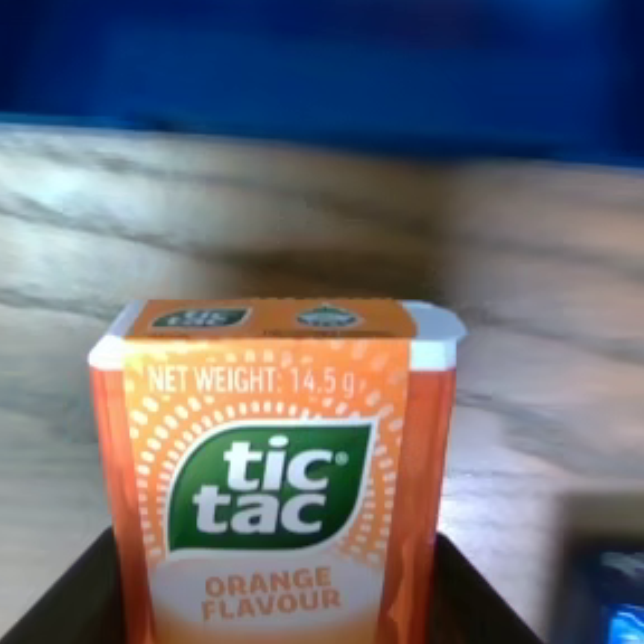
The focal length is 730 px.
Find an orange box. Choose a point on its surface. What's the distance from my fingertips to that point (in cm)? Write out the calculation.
Where the fingertips would meet: pixel (263, 578), depth ≈ 9.6 cm
Orange box: pixel (273, 399), depth ≈ 6.9 cm
Forward = object depth − fingertip depth = 6.9 − 9.6 = -2.7 cm
Right of the fingertips ≈ 0.1 cm
Down from the fingertips ≈ -2.7 cm
Distance = √(forward² + right² + down²) = √((-2.7)² + 0.1² + (-2.7)²) = 3.8 cm
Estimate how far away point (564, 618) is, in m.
0.132
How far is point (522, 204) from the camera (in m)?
0.119
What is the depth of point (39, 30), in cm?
11.1
